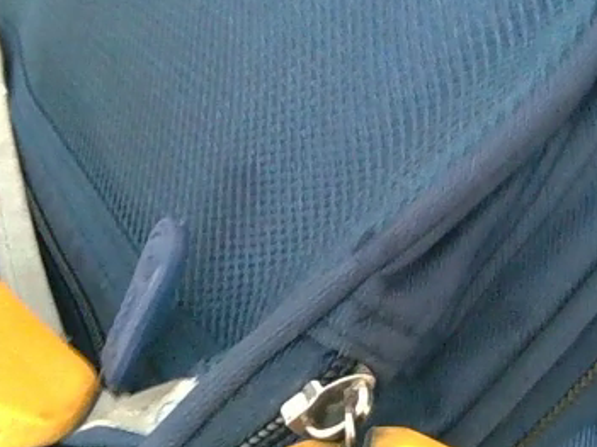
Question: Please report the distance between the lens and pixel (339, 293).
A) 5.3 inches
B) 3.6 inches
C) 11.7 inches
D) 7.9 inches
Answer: B) 3.6 inches

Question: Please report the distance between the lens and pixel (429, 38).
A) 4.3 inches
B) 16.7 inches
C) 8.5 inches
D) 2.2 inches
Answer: A) 4.3 inches

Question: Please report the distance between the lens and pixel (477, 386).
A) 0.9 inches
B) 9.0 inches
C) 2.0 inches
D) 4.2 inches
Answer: D) 4.2 inches

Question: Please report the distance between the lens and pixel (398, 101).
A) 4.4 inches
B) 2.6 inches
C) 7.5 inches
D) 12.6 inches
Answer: A) 4.4 inches

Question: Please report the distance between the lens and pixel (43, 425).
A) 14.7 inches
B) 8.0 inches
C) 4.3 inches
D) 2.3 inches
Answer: C) 4.3 inches

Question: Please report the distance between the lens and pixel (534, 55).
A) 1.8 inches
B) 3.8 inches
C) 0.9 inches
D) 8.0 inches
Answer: B) 3.8 inches

